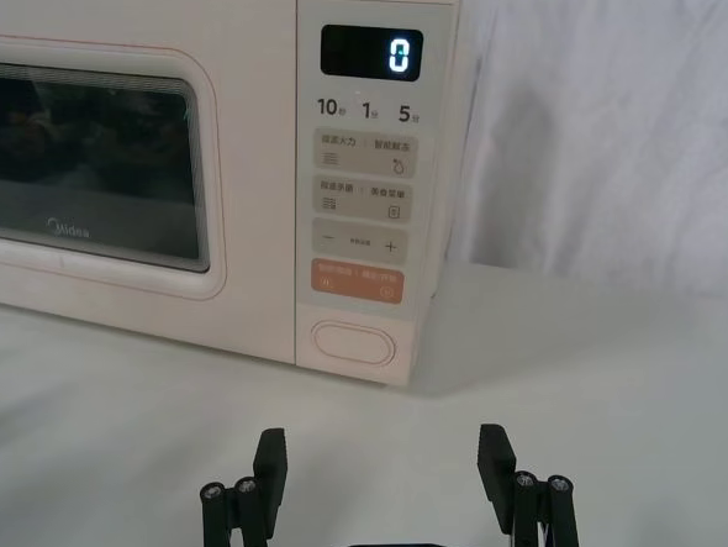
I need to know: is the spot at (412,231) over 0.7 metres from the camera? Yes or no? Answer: no
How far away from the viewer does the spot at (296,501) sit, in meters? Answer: 0.260
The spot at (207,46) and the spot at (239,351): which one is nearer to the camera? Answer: spot at (207,46)
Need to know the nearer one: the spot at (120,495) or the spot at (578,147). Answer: spot at (120,495)
